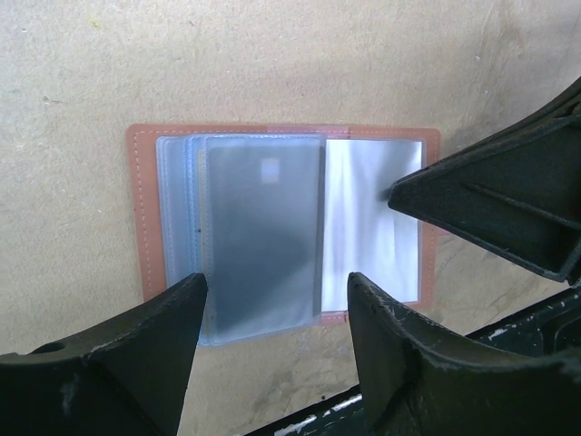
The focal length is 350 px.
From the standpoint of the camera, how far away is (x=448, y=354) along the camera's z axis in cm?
6.5

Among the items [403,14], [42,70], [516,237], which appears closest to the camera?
[42,70]

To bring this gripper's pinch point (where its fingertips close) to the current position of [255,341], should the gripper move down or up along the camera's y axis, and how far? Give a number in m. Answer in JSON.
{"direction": "down", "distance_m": 0.038}

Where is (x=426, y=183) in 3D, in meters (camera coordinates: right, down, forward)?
(0.062, -0.018, 0.166)

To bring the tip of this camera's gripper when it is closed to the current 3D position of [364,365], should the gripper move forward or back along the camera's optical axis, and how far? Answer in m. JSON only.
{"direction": "back", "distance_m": 0.032}

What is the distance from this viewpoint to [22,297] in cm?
14.1

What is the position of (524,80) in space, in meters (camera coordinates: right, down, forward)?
(0.139, -0.085, 0.211)

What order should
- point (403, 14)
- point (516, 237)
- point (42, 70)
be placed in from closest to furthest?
1. point (42, 70)
2. point (516, 237)
3. point (403, 14)

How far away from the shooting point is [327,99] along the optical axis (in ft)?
0.556

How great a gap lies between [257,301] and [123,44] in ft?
0.397

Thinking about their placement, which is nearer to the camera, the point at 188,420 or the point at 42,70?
the point at 42,70

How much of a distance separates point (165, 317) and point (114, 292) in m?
0.069

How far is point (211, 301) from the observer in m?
0.159

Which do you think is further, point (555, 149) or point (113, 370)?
point (555, 149)

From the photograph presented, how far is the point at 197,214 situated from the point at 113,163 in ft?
0.129

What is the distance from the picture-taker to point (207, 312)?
0.159 metres

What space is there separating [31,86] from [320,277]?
0.146 m

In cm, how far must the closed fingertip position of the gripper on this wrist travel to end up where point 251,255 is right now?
2.1

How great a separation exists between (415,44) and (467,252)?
0.129m

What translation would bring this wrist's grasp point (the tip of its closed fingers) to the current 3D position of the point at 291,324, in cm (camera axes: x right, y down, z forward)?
(0.7, 2.8, 3.0)

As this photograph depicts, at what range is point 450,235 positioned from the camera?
0.217 m

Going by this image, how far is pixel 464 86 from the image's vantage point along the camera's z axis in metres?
0.196

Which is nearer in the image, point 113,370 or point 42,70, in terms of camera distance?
point 113,370

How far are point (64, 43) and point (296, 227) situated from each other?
0.384 feet

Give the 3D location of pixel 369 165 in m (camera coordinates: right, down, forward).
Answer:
(0.038, -0.028, 0.182)

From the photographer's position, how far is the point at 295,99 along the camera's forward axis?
16.4 centimetres

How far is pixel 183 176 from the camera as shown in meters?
0.146
